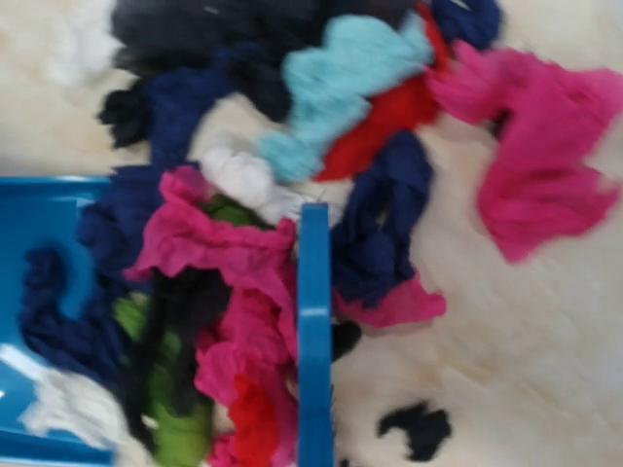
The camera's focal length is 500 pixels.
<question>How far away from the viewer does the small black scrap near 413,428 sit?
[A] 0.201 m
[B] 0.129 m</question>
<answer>A</answer>
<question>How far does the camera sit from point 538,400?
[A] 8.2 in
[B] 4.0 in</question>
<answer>A</answer>
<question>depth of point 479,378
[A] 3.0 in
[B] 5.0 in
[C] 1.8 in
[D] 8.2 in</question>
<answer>D</answer>
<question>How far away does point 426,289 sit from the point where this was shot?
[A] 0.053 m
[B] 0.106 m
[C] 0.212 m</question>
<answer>C</answer>
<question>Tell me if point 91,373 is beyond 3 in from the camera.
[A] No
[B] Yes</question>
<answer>B</answer>
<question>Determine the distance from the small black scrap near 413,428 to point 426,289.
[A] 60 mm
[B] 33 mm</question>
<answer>A</answer>
